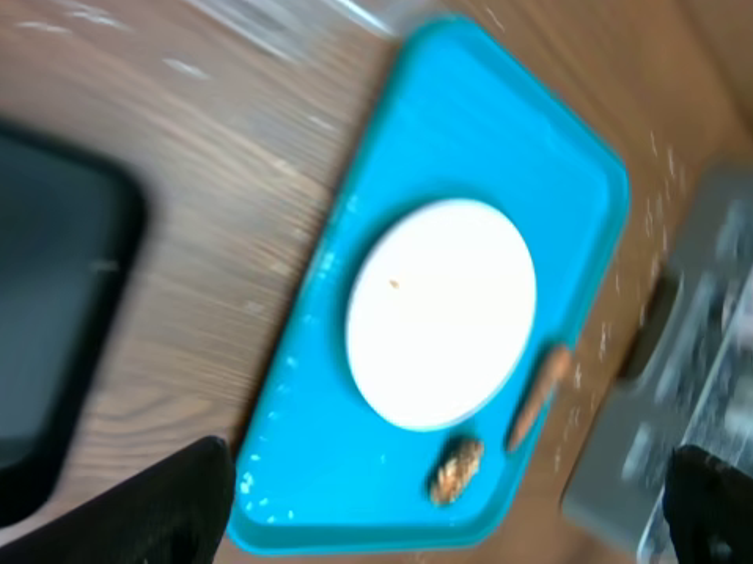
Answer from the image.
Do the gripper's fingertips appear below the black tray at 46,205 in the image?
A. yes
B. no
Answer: A
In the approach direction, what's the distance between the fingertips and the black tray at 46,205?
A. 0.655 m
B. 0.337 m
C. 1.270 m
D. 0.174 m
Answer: D
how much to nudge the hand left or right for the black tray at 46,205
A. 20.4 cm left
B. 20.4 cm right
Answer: A
